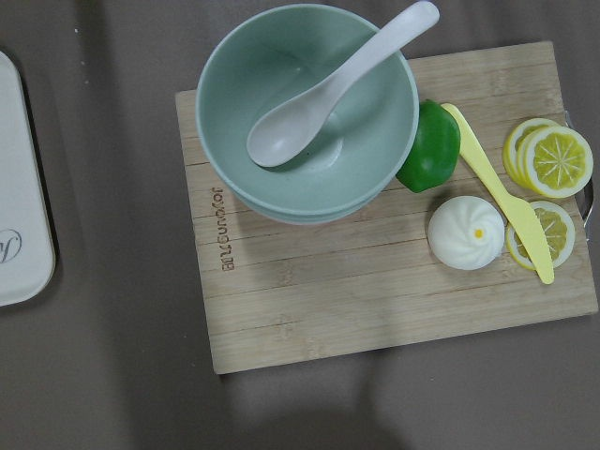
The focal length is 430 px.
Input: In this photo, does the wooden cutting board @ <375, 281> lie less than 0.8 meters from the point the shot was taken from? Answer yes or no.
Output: yes
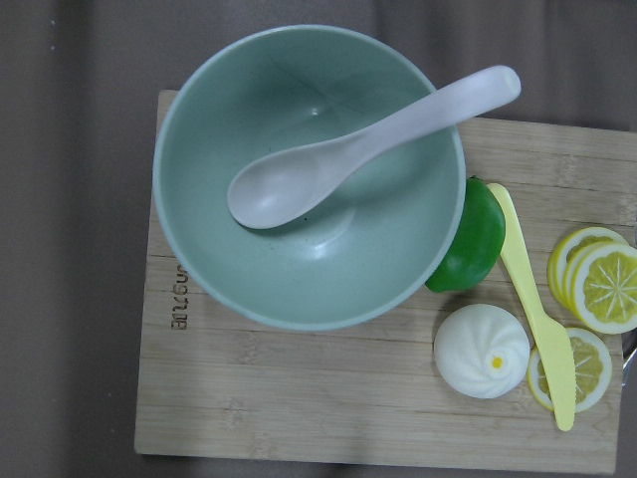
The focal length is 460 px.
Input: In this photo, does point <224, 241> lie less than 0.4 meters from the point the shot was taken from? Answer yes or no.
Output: yes
